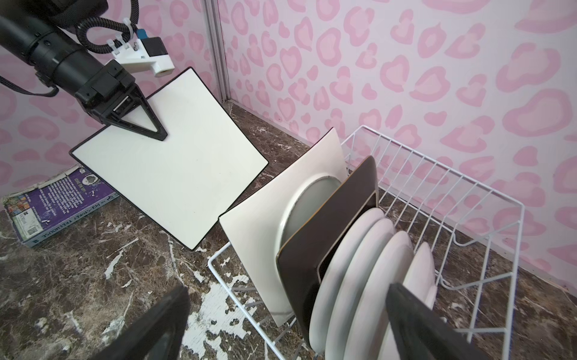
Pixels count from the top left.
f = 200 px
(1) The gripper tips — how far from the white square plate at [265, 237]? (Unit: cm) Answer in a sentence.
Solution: The Euclidean distance from the gripper fingertips to the white square plate at [265, 237] is 13 cm.
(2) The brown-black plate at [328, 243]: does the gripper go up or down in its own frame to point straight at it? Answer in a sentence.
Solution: In the end effector's frame, the vertical direction toward the brown-black plate at [328, 243] is down.
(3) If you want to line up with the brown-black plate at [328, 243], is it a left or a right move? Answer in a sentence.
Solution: To bring the tool in line with the brown-black plate at [328, 243], nudge it right.
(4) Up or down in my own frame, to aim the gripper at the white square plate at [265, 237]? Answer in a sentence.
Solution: In gripper coordinates, the vertical direction toward the white square plate at [265, 237] is down.
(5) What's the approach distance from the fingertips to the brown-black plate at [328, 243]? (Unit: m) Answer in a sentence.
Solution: Counting only the direction the gripper points, the brown-black plate at [328, 243] is ahead of the jaw tips by 0.10 m.
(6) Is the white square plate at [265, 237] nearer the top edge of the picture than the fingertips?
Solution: Yes.
